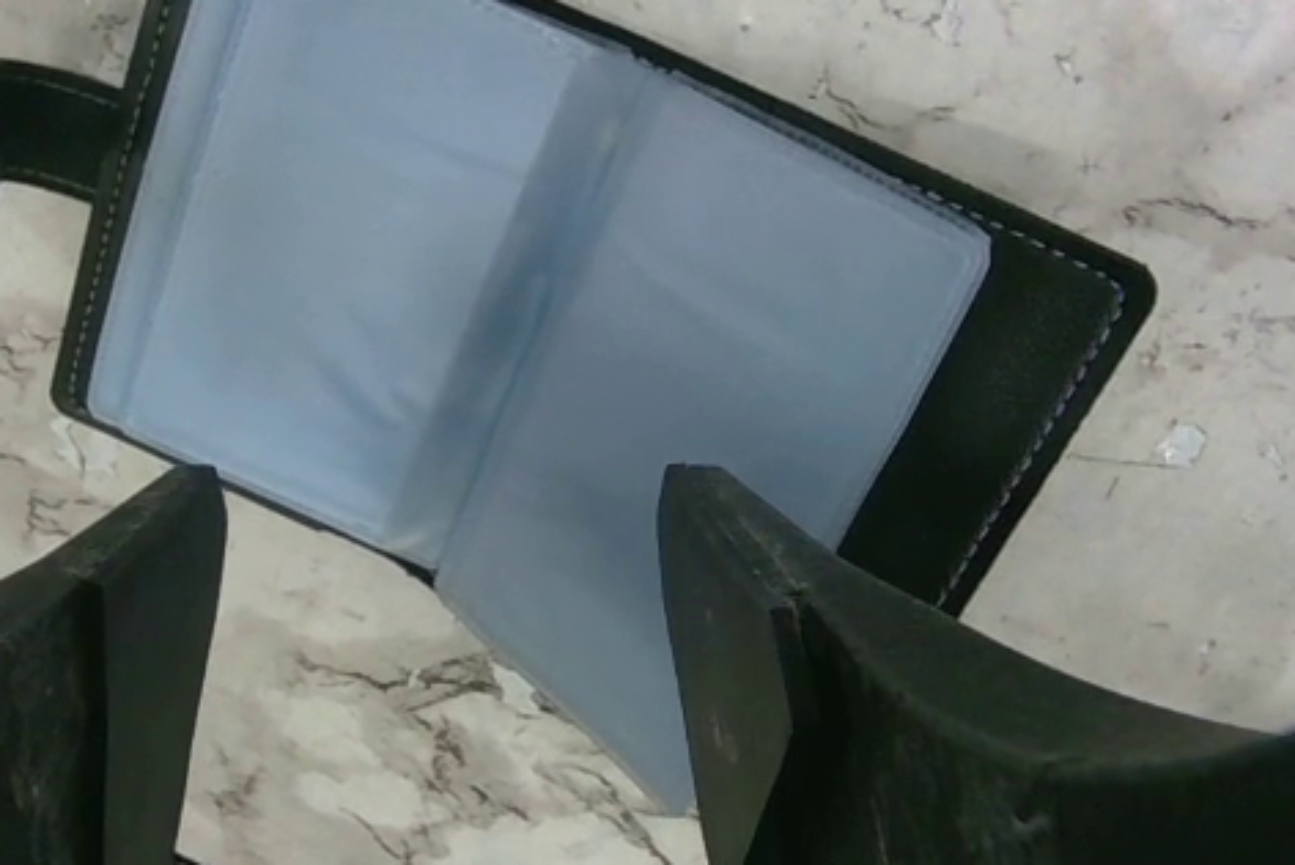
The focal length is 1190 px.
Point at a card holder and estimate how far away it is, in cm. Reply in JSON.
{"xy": [500, 267], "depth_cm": 19.0}
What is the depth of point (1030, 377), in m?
0.16
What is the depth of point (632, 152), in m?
0.18
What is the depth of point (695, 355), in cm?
17.2
